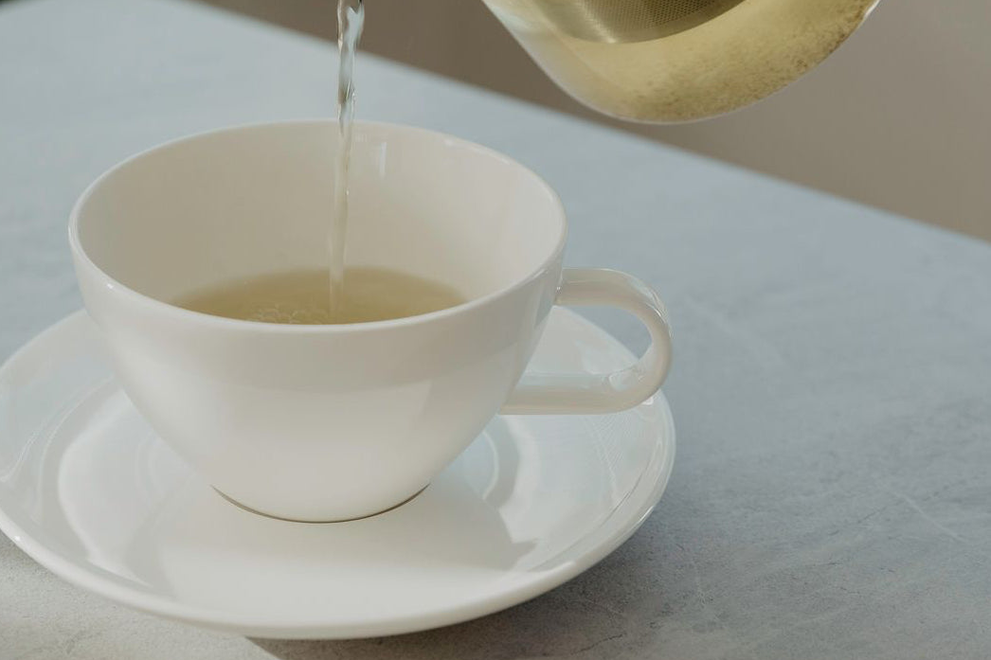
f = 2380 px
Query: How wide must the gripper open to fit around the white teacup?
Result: 86 mm
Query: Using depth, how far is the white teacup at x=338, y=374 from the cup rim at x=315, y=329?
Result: 12 mm
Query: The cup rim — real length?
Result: 104 mm
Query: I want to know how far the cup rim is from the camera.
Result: 487 mm
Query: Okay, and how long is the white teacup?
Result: 129 mm
